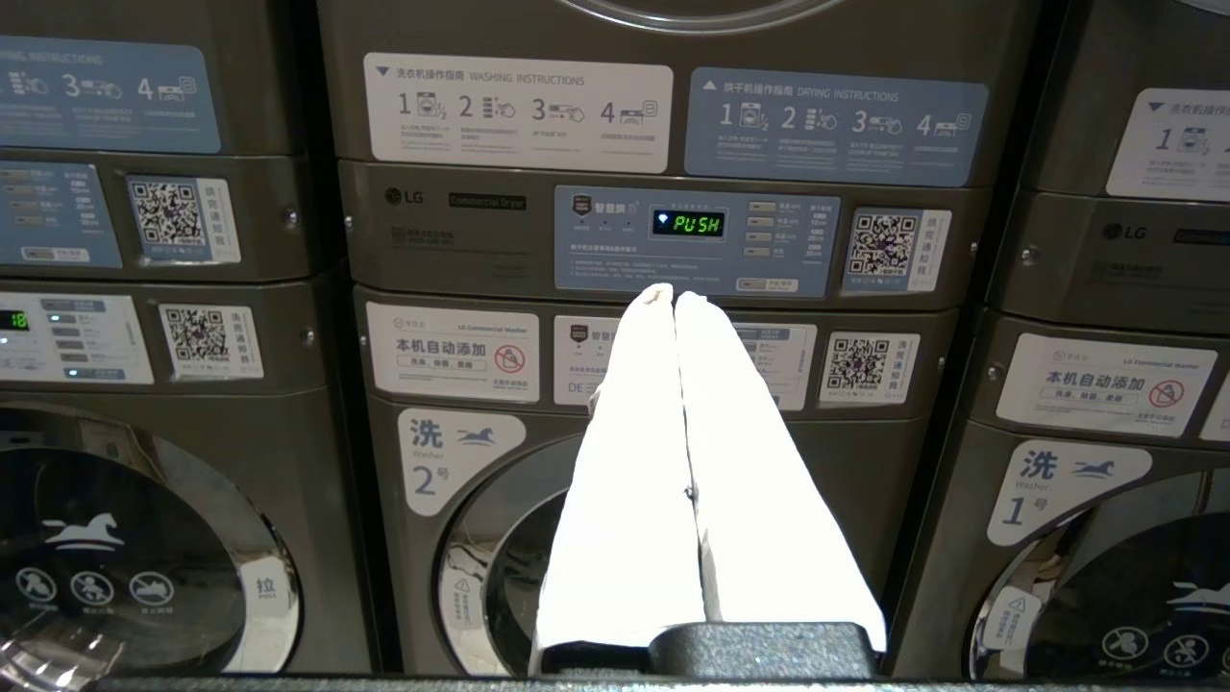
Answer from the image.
If you were aiming the camera, would you swing it left or right to put the white label @ (1082, 385) dead centre?
A: right
B: left
A

If a pointer landed on the dryer drum @ (151, 589) when it was meant for the white label @ (1082, 385), which direction would correct it, right or left?
A: left
B: right
B

Keeping the dryer drum @ (151, 589) visible while masking the blue label @ (783, 126), from which side of the image should a card slide in: left or right?
A: right
B: left
A

